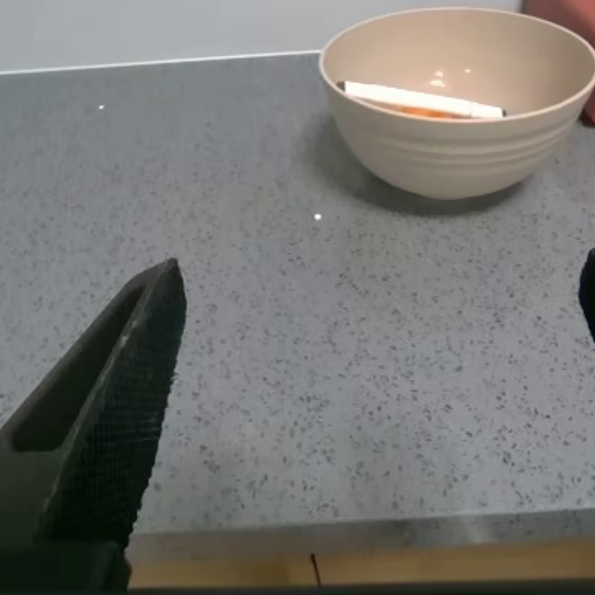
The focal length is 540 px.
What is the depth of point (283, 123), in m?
0.514
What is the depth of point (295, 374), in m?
0.312
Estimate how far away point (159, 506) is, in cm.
26.0
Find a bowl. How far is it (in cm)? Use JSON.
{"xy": [499, 58], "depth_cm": 44.7}
